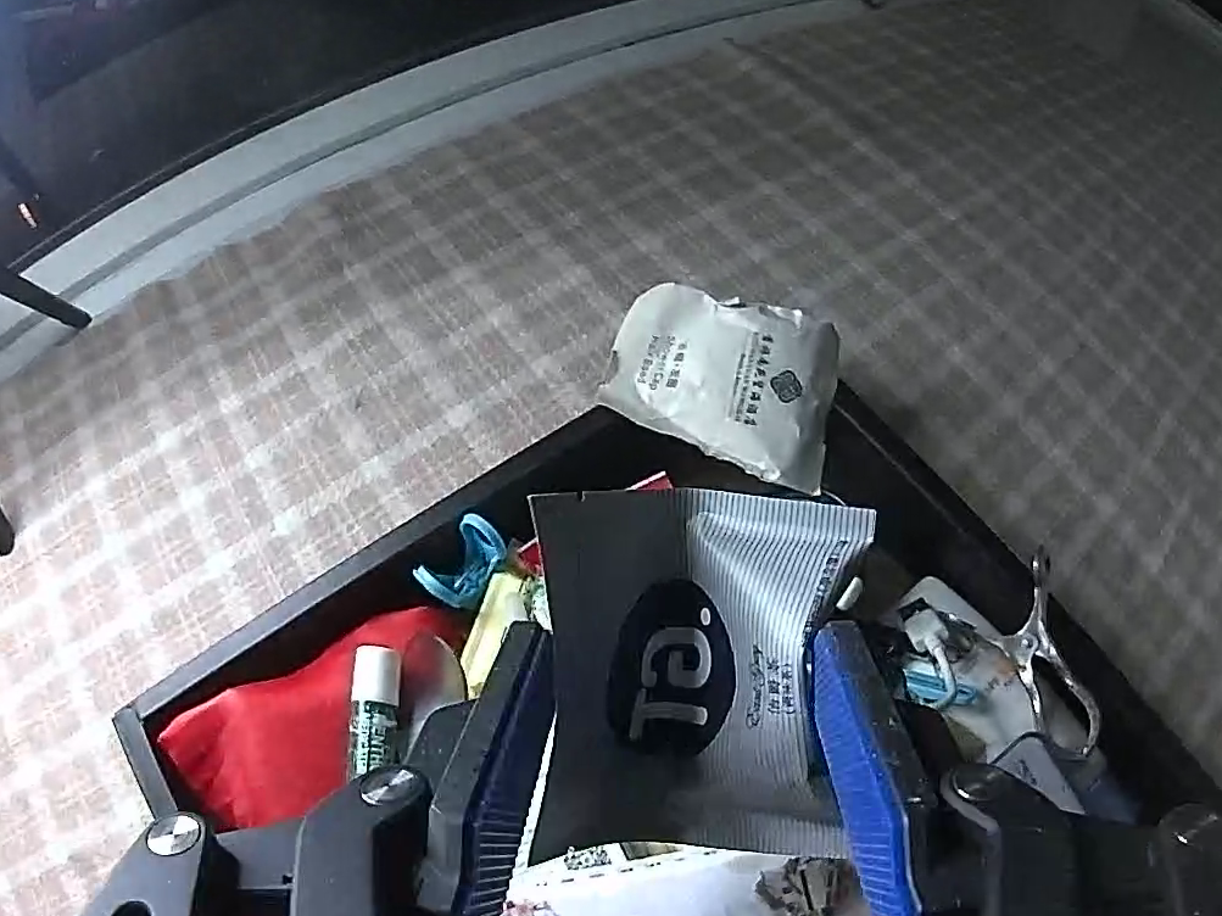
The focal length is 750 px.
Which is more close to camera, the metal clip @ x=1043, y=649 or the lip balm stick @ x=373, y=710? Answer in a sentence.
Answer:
Comparing the metal clip @ x=1043, y=649 with the lip balm stick @ x=373, y=710, the nearer to the camera is the lip balm stick.
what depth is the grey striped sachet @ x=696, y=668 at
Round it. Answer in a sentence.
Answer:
Relative to the camera, the grey striped sachet @ x=696, y=668 sits at a depth of 13cm.
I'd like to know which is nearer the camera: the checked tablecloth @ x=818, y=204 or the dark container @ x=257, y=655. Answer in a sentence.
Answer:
Out of the checked tablecloth @ x=818, y=204 and the dark container @ x=257, y=655, closest to the camera is the dark container.
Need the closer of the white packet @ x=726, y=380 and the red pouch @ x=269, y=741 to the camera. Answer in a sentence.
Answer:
Between the red pouch @ x=269, y=741 and the white packet @ x=726, y=380, the nearer to the camera turns out to be the red pouch.
